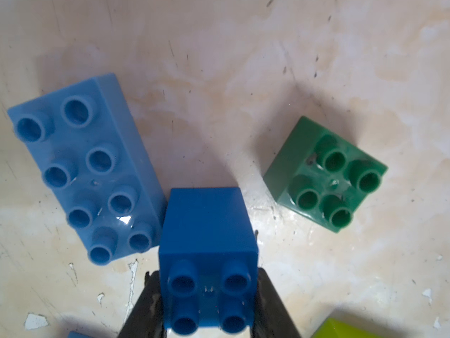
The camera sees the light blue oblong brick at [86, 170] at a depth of 7.8 cm.
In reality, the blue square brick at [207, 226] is 3.1 cm wide.
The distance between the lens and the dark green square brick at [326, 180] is 8.8 cm.
